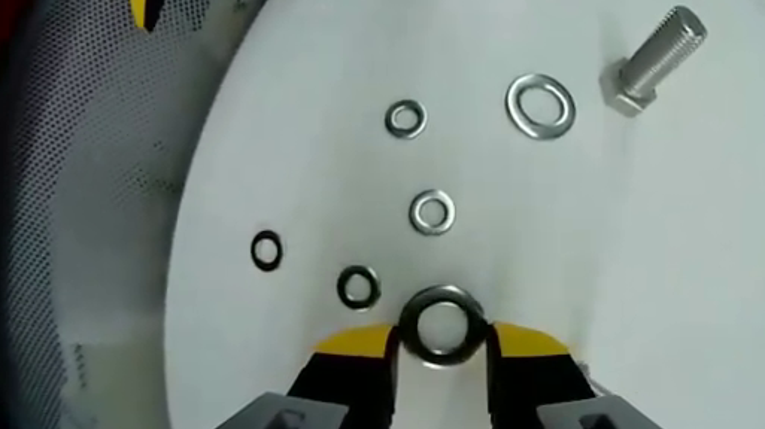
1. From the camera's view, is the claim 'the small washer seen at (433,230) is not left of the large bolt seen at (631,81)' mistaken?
Yes.
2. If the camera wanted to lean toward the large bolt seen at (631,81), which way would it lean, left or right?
Right.
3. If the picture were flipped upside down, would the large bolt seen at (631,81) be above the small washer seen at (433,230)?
No.
